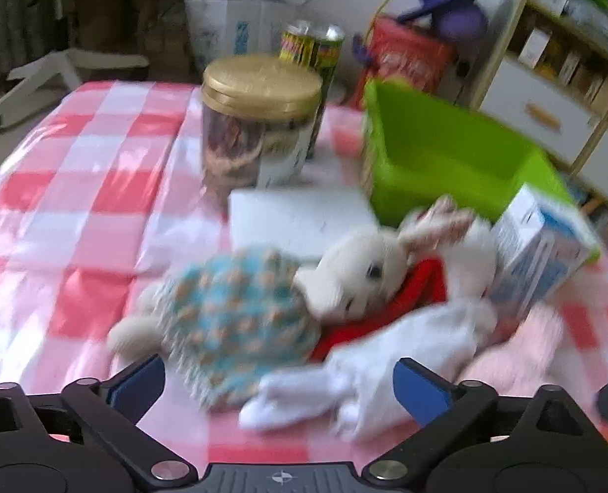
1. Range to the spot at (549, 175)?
14.6 inches
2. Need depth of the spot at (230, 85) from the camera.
8.5 inches
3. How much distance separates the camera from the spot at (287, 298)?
7.3 inches
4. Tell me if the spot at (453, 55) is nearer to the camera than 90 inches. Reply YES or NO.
YES
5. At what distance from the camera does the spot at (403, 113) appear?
15.7 inches
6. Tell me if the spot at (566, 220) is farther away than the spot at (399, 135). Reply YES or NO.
NO
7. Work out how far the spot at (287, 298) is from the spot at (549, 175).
14.8 inches
